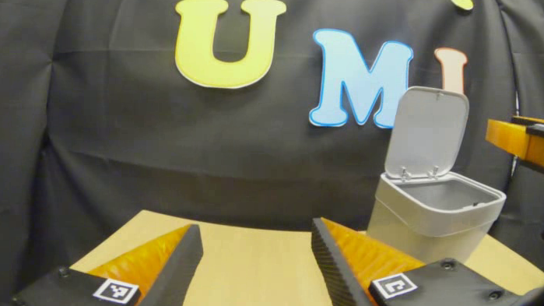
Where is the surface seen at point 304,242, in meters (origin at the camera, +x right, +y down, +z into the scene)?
(0.102, 0.305, 0.700)

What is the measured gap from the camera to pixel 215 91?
0.68 m

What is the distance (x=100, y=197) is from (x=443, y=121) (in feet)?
3.48

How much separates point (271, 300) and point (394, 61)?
2.583 ft

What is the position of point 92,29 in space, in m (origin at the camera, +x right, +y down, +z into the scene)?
(-0.610, -0.459, 0.583)

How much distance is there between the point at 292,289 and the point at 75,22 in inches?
45.24

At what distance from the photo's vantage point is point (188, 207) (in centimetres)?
75.7

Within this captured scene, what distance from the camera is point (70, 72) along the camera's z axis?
61.2 centimetres

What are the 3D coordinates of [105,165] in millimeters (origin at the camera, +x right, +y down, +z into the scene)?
(-555, 68, 707)

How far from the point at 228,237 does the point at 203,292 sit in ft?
0.85

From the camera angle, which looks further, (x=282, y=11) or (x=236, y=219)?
(x=236, y=219)

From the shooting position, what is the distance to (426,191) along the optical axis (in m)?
0.48

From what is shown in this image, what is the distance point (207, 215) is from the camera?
0.77 metres

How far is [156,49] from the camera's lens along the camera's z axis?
2.070 feet

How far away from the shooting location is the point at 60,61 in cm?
59.5

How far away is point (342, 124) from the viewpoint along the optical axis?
697 mm

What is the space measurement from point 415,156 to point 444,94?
16.5 cm

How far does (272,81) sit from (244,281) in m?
0.60

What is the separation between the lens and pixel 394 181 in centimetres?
46.9
